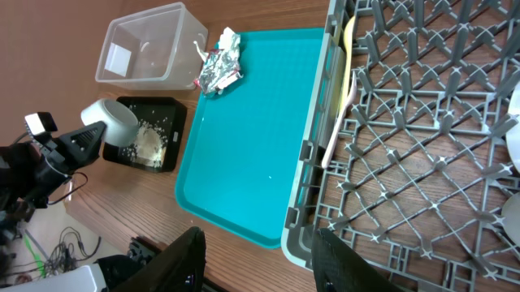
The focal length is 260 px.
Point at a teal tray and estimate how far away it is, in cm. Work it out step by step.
Position in the image: (237, 170)
Opposite edges: (225, 229), (266, 31)
Size in pixels = √((266 − 225)² + (229 − 31)²) = 202 px
Actual size ≈ 41.5 cm
Depth = focal length × actual size ÷ size in pixels = 260 × 41.5 ÷ 202 = 53.4 cm
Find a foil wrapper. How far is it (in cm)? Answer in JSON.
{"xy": [221, 74], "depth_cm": 55.6}
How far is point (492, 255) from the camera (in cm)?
31.1
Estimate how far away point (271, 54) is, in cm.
54.8
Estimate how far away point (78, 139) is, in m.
0.512
